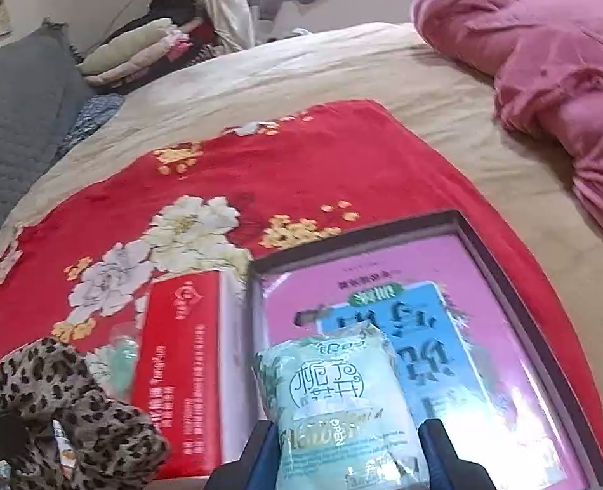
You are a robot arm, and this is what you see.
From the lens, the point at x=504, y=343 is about 0.277 m away.
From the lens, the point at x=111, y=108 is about 1.464 m away.
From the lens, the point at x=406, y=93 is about 0.771 m away.
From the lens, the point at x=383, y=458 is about 0.091 m away.
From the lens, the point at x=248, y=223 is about 0.506 m away.
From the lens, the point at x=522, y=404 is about 0.234 m away.
